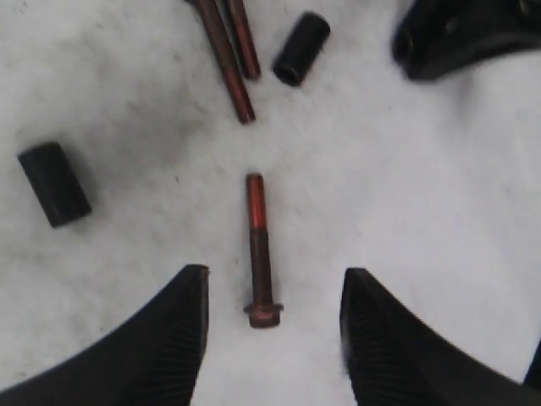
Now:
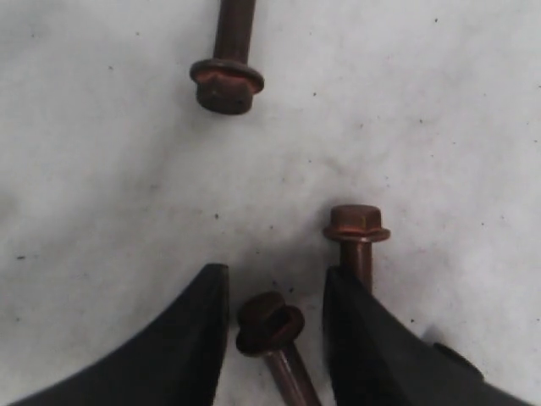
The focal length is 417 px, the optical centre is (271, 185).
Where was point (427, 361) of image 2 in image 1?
on the gripper
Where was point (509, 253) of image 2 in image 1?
out of view
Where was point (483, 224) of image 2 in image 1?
out of view
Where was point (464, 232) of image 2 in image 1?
out of view
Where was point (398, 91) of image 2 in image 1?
out of view
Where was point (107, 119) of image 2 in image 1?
out of view
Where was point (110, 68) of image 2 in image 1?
out of view
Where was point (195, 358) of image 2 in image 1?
on the gripper
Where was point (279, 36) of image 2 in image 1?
out of view
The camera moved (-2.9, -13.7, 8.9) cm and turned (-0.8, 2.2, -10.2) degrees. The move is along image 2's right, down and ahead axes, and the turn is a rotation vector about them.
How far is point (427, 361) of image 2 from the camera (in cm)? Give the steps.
In image 1: it moves with the camera, so can't triangulate
Estimated depth ≈ 7.3 cm
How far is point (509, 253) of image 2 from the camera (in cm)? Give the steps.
In image 1: out of view, so can't triangulate
Estimated depth ≈ 15.2 cm
